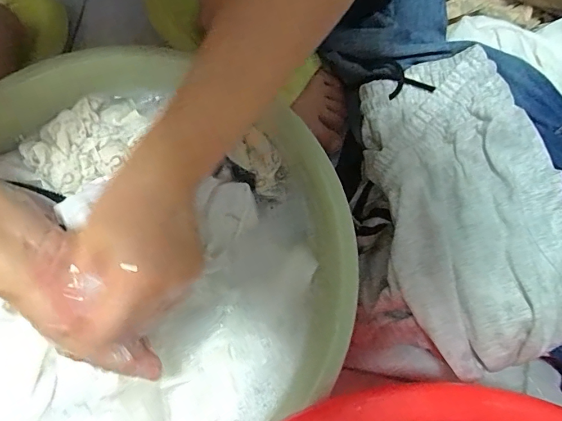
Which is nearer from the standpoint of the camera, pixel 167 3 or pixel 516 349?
pixel 516 349

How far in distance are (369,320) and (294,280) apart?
10.2cm

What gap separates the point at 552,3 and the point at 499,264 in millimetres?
300

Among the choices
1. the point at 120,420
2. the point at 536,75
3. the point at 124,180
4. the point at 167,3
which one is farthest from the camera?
the point at 167,3

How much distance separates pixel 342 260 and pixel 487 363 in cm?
15.4

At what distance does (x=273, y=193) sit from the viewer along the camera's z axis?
390 millimetres

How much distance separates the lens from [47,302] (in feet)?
0.879

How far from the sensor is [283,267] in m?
0.381

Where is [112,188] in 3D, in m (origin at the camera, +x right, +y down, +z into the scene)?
(-0.105, -0.014, 0.266)

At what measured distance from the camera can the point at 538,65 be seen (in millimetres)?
392

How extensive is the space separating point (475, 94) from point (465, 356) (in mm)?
227

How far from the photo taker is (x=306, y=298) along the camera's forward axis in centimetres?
37.3

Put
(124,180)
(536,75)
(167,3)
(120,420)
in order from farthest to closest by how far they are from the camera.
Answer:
(167,3)
(536,75)
(120,420)
(124,180)

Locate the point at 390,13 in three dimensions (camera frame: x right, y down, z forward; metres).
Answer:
(0.114, -0.205, 0.442)

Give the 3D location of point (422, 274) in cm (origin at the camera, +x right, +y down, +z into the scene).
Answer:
(12.2, 5.5, 36.3)

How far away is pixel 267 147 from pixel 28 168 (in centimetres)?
22.3

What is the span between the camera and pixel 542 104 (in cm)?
38.2

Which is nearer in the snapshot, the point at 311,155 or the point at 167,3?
the point at 311,155

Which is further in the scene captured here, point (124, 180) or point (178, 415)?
point (178, 415)

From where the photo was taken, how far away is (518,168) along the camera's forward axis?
0.364 metres

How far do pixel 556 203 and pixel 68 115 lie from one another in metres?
0.443

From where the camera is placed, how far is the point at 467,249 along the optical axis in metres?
0.354

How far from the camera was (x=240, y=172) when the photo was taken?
390mm
